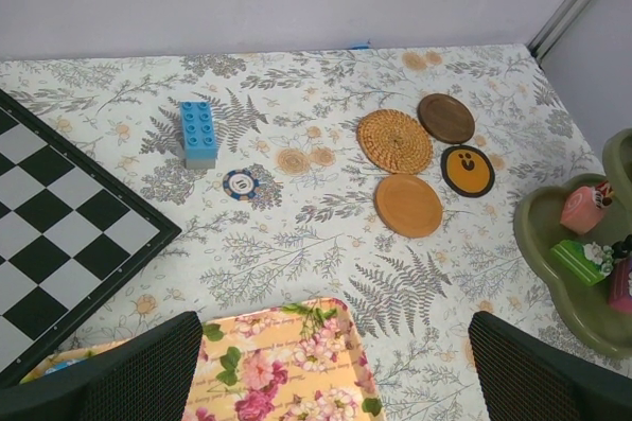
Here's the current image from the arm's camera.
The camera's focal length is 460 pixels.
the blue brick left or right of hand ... Left
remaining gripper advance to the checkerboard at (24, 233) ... 20 centimetres
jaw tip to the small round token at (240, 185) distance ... 40 centimetres
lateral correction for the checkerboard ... Left
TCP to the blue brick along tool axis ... 33 centimetres
